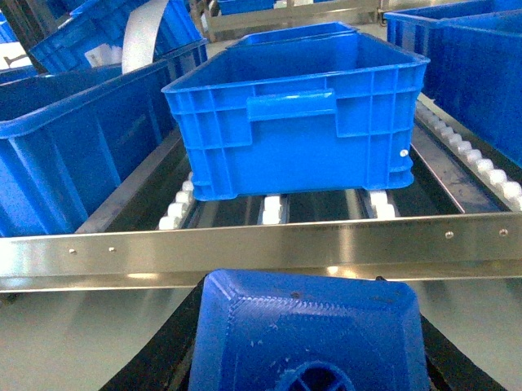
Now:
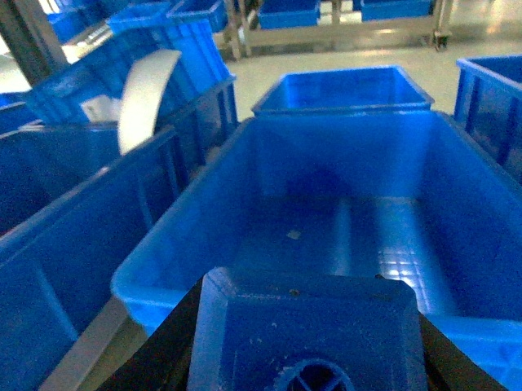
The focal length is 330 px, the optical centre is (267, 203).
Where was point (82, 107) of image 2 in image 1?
[86, 55]
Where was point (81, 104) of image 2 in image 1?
[85, 53]
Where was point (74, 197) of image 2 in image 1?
[112, 83]
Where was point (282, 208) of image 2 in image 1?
hidden
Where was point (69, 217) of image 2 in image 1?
[109, 96]
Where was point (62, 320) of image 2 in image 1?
[111, 166]
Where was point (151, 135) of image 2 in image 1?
[150, 63]
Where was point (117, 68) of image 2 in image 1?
[116, 18]
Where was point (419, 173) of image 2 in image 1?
hidden
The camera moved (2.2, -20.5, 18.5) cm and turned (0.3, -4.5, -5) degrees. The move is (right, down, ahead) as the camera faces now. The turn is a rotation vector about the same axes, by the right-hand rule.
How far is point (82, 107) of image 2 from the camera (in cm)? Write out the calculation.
In image 1: (86, 55)
Lens distortion: small
With the camera's turn undone = (86, 55) rotated by (-0.3, 4.5, 5) degrees = (131, 49)
Parallax in y = 49 - 107 = -58 px
Pixels from centre = 49 - 203 = -154 px
Depth = (focal length * move down - pixels from centre * move ahead) / parallax = (330 * (-20.5) - (-154) * 18.5) / (-58) = (-6765 - (-2849)) / (-58) = -3916 / (-58) = 67.5 cm
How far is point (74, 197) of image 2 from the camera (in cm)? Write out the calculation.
In image 1: (112, 83)
Lens distortion: small
With the camera's turn undone = (112, 83) rotated by (-0.3, 4.5, 5) degrees = (153, 77)
Parallax in y = 77 - 197 = -120 px
Pixels from centre = 77 - 203 = -126 px
Depth = (focal length * move down - pixels from centre * move ahead) / parallax = (330 * (-20.5) - (-126) * 18.5) / (-120) = (-6765 - (-2331)) / (-120) = -4434 / (-120) = 37.0 cm
